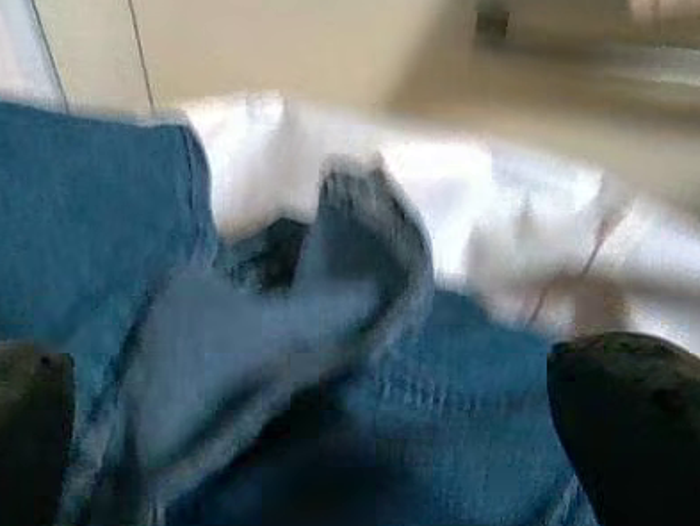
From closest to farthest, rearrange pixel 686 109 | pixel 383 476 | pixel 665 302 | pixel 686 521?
pixel 686 521 < pixel 383 476 < pixel 665 302 < pixel 686 109

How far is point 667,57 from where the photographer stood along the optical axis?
13.22 inches

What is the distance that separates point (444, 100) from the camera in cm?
38.5

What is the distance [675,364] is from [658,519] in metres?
0.018

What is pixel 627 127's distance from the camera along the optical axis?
37.3 cm

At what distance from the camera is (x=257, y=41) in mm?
385

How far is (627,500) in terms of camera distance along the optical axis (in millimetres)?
88

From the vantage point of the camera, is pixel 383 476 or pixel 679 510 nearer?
pixel 679 510

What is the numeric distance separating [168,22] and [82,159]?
0.583 ft

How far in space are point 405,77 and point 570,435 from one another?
11.97 inches

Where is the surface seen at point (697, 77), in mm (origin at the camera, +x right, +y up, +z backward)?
(148, 79, -340)

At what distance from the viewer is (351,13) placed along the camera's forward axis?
0.361 meters

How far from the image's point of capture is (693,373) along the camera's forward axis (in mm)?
84

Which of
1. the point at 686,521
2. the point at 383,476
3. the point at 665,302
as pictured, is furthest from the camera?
the point at 665,302

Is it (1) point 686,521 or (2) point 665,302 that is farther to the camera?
(2) point 665,302

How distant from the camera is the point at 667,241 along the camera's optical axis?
274mm

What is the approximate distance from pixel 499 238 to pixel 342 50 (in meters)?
0.142

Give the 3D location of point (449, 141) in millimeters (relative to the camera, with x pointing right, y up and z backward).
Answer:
(40, 49, -311)

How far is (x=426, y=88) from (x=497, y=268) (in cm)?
12.9

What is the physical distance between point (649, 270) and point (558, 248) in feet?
0.105

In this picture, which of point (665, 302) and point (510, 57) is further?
point (510, 57)

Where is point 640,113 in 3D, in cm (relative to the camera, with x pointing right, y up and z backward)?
(13.4, 6.9, -36.4)

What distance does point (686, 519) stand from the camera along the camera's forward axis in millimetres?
78
